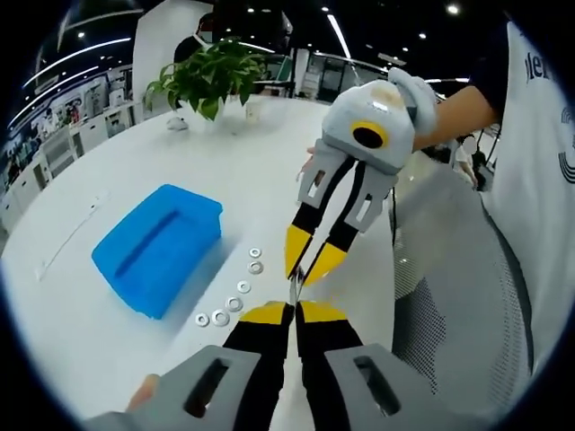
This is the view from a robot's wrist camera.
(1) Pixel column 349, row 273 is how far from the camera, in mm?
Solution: Its depth is about 239 millimeters.
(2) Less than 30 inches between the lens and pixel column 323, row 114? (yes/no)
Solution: no
